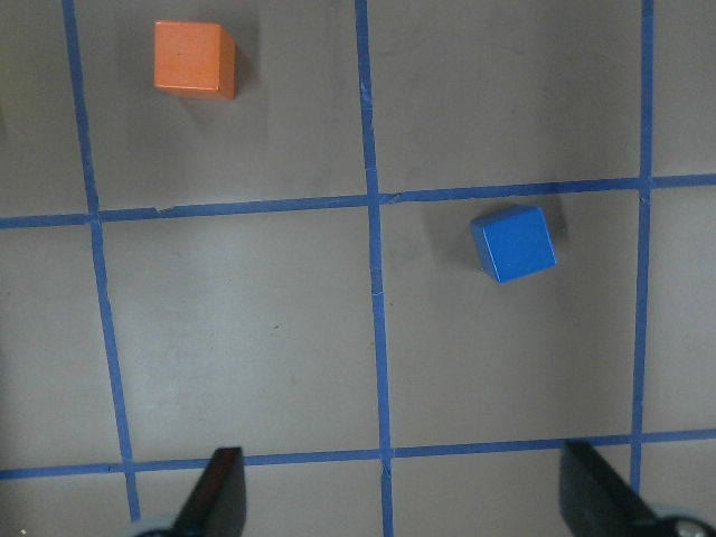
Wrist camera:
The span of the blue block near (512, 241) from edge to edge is 2 in.
